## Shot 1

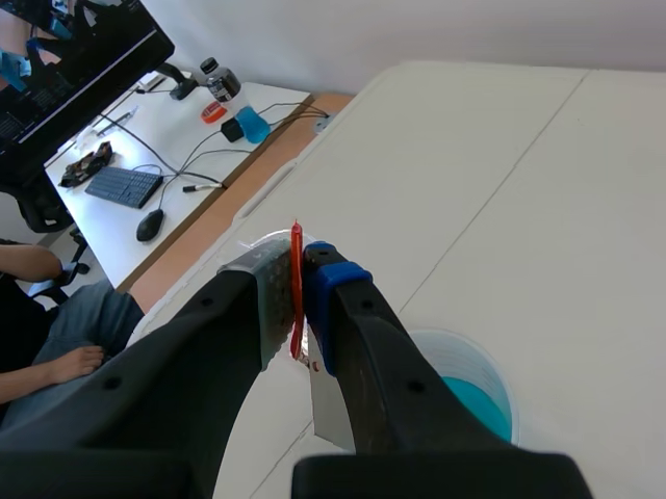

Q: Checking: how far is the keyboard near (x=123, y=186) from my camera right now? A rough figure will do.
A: Roughly 1239 mm.
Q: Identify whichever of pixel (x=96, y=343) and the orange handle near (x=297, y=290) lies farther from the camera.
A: Pixel (x=96, y=343).
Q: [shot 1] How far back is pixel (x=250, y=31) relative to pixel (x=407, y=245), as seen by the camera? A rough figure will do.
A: Roughly 712 mm.
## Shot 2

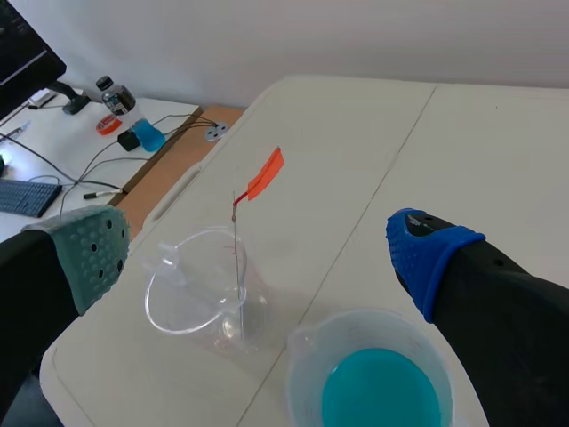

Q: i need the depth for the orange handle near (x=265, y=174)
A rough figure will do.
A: Roughly 446 mm.
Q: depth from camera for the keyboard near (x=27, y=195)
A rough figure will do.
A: Roughly 1083 mm.
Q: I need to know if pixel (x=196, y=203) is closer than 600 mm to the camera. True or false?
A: True.
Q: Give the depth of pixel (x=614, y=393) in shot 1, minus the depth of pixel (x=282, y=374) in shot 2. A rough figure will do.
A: -51 mm.
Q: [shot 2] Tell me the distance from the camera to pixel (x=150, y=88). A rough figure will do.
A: Roughly 1203 mm.
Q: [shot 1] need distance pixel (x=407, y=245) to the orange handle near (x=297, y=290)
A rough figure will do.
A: Roughly 277 mm.
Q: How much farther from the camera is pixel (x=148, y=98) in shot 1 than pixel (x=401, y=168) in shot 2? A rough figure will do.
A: 1284 mm.
